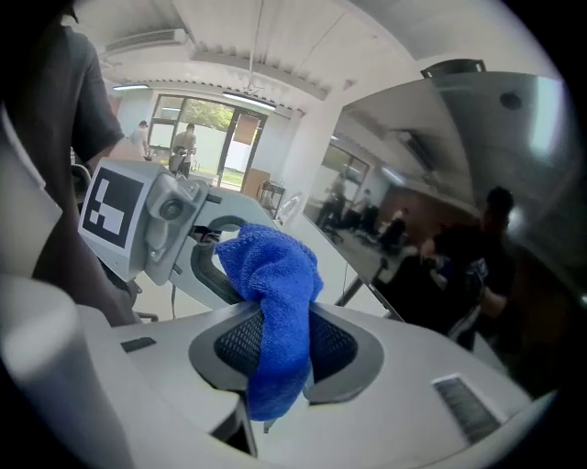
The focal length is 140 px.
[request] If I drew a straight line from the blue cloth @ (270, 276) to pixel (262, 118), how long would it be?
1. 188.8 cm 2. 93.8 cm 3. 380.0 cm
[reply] 3. 380.0 cm
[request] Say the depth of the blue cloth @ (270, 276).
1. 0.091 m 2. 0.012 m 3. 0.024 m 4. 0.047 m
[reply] 1. 0.091 m
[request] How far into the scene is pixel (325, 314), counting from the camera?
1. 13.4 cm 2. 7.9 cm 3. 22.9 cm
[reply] 2. 7.9 cm
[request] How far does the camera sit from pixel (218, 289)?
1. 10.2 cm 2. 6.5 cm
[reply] 1. 10.2 cm
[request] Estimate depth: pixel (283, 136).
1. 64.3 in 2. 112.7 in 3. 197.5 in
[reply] 2. 112.7 in
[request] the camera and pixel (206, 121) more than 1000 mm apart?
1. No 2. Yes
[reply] 2. Yes
